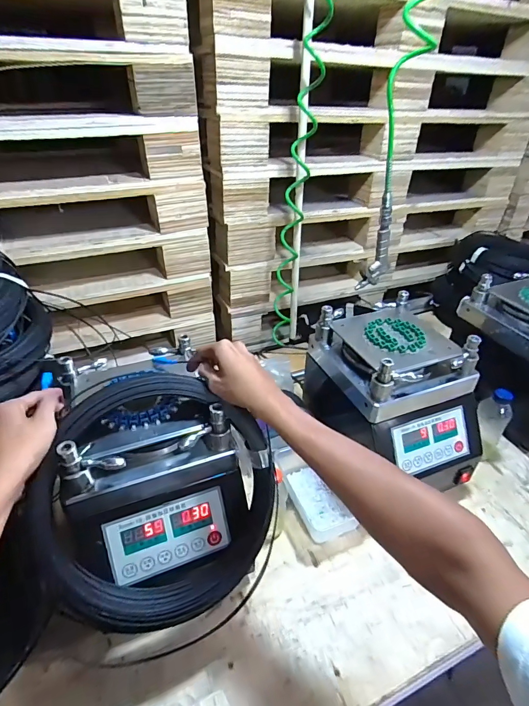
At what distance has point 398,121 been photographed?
108.5 centimetres

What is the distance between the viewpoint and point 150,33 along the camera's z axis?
750 mm

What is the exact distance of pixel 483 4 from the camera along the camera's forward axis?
1.03m

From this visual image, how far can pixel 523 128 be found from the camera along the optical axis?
1.31 metres

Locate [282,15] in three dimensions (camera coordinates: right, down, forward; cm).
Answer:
(3.8, -71.1, 81.3)

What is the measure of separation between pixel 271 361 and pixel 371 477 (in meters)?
0.48

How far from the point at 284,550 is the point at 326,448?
1.072 feet

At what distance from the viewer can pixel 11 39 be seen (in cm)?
69.0

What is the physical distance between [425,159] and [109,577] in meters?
1.26

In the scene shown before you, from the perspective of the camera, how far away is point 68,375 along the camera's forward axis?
0.57 metres

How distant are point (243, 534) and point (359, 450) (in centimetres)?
23.1

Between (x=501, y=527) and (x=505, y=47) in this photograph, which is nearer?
(x=501, y=527)

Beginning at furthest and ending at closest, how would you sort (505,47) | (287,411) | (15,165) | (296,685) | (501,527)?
1. (505,47)
2. (15,165)
3. (501,527)
4. (296,685)
5. (287,411)

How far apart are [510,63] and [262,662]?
5.260 ft

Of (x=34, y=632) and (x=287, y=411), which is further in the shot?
(x=34, y=632)

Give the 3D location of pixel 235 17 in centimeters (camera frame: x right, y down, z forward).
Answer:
(-5.9, -68.2, 78.3)

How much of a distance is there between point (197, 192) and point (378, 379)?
64.3cm

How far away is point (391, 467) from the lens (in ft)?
1.26

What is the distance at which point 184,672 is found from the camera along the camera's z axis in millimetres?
516

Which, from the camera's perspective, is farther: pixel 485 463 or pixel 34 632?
pixel 485 463

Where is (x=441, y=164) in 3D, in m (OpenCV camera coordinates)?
(0.528, -0.562, 1.151)

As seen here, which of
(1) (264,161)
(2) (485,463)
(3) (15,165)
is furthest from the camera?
(3) (15,165)

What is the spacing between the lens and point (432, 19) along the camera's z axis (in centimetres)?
97.1
